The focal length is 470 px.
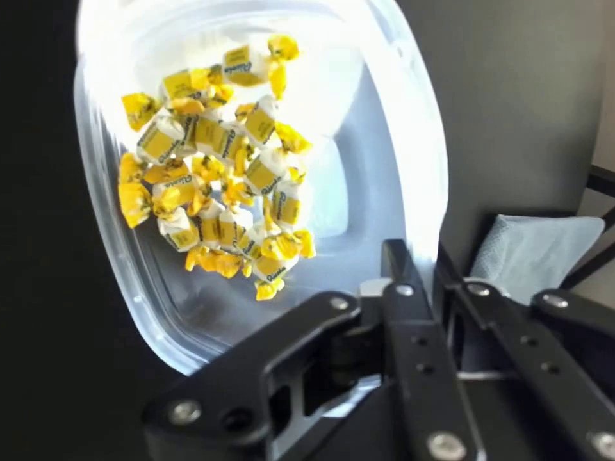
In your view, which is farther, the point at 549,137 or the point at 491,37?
the point at 549,137

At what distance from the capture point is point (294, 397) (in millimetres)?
106

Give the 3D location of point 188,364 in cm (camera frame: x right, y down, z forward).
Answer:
(-5.4, 6.1, 21.6)

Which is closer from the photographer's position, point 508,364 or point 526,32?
point 508,364

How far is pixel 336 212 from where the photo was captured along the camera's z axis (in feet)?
0.680

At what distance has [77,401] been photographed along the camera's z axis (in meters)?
0.451

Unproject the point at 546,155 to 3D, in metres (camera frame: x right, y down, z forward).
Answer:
(0.287, -0.091, 0.552)

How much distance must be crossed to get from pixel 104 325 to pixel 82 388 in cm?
7.6

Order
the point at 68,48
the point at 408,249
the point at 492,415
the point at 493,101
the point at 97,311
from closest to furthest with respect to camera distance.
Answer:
the point at 492,415
the point at 408,249
the point at 68,48
the point at 97,311
the point at 493,101

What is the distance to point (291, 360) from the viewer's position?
3.96 inches

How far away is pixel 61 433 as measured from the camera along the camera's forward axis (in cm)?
46.2

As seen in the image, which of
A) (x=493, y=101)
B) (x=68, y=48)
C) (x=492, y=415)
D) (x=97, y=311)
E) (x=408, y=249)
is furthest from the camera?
(x=493, y=101)

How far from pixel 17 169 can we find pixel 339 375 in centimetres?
30.0

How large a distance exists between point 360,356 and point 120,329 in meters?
0.358

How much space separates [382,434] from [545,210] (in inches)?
24.17

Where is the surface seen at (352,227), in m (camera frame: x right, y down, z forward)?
(0.020, -0.001, 0.206)

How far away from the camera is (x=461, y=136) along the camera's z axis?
1.570 feet

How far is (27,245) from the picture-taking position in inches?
14.06

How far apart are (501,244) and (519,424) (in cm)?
53.9

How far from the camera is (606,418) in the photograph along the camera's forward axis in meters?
0.071

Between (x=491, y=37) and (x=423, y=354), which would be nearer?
(x=423, y=354)

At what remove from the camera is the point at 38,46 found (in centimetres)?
29.8

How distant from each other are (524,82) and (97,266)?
44.5 centimetres
